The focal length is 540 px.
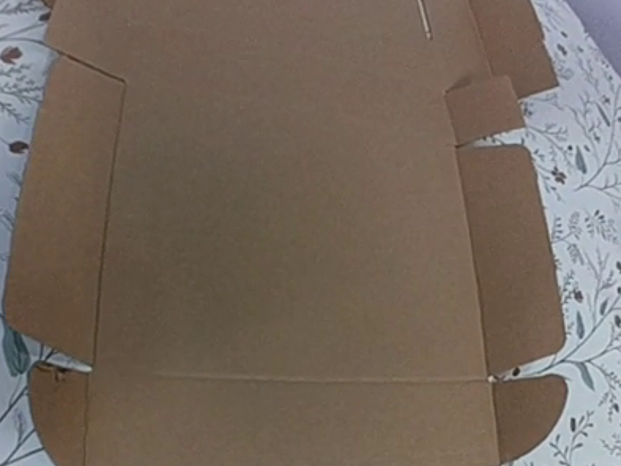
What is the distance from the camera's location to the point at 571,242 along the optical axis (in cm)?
43.3

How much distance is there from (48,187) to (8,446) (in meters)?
0.133

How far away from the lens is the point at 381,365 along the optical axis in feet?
1.036

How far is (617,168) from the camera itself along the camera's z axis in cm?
51.6

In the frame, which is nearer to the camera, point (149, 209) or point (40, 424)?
point (40, 424)

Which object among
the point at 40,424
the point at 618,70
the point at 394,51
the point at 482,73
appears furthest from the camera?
the point at 618,70

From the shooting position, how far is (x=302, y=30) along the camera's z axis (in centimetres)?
40.7

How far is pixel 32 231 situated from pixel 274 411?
158 millimetres

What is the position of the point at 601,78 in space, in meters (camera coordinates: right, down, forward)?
(0.360, -0.195, 0.586)

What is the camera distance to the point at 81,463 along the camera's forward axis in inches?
9.02

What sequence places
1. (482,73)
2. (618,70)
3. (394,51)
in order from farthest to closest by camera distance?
1. (618,70)
2. (482,73)
3. (394,51)

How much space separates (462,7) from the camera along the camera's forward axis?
1.686 ft

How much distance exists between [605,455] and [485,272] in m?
0.184

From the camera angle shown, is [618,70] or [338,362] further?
[618,70]

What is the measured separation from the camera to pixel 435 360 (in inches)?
13.05

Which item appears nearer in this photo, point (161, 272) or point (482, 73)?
point (161, 272)

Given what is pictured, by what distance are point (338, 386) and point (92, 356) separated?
0.138 meters

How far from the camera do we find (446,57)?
46.4 centimetres

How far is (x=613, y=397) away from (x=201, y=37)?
43.0cm

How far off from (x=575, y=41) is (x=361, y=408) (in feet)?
1.793

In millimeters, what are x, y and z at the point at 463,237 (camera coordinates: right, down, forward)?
(111, 3, 381)

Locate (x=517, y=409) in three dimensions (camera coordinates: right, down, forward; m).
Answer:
(0.138, 0.114, 0.325)

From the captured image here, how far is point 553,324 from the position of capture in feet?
1.092
